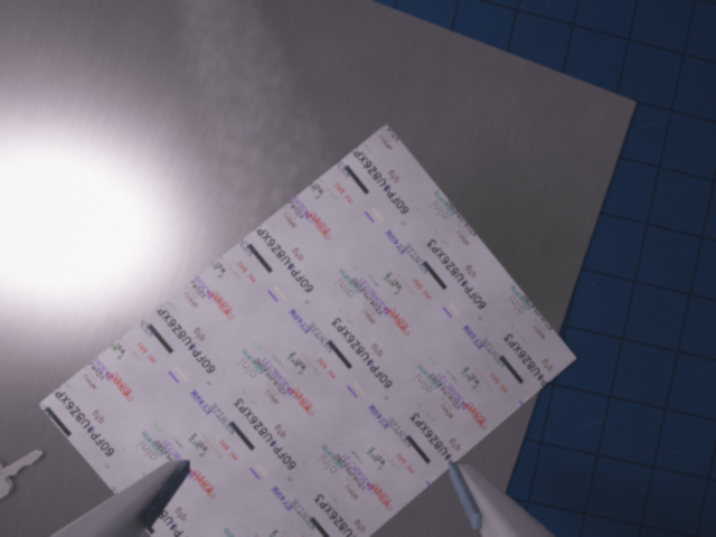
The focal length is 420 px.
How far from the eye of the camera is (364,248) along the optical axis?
288 mm

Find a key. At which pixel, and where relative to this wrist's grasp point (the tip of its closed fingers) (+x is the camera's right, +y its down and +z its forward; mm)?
(13, 470), offset (-209, 60, 123)

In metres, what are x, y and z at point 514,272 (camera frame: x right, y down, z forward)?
(0.109, 0.003, 0.293)

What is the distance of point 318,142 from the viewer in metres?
0.287

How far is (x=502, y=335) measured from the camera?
11.50 inches

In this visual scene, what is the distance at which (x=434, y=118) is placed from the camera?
29.1cm

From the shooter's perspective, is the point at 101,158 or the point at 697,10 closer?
the point at 101,158

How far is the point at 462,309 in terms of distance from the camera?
291mm

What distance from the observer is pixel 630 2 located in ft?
0.990

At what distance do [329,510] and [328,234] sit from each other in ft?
0.614

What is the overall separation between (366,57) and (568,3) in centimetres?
15.1

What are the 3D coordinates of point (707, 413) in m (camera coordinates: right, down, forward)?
(0.251, 0.104, 0.302)

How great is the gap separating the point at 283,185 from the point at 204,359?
0.422ft

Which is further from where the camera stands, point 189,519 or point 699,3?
point 699,3

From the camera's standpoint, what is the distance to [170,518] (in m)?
0.279

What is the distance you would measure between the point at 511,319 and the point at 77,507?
1.036 ft

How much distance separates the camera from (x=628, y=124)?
0.298 meters
